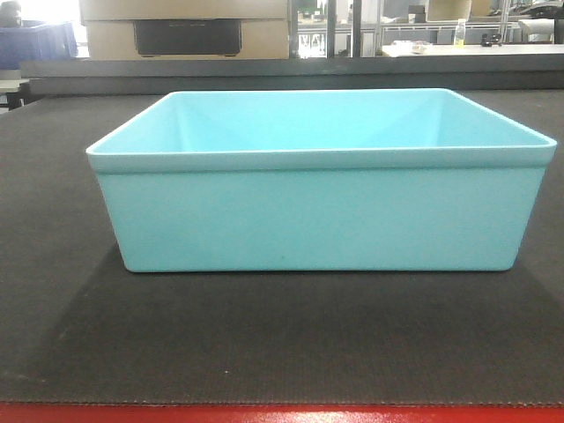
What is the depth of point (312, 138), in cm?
52.0
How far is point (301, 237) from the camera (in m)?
0.320
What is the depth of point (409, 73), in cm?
100.9
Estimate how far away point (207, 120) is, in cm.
51.7
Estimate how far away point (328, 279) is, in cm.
33.1
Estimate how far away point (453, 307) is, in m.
0.296
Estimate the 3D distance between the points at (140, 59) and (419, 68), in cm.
66.4
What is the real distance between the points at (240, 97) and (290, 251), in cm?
25.1
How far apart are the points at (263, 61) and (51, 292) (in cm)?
83.1
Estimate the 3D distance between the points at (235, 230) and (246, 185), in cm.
3.7
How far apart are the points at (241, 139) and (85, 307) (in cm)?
28.3
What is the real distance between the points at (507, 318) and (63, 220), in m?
0.396
